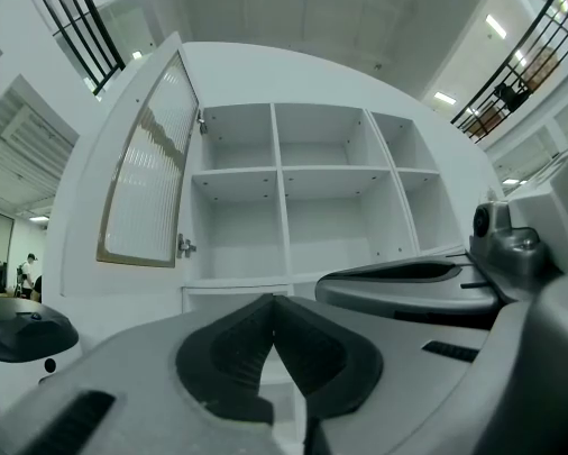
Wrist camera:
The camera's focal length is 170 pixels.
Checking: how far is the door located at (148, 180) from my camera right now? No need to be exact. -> about 26 cm
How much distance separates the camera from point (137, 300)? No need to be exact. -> about 22 cm
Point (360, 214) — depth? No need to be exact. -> about 74 cm
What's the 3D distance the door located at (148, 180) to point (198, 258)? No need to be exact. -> about 30 cm
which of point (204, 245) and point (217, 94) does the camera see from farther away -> point (217, 94)
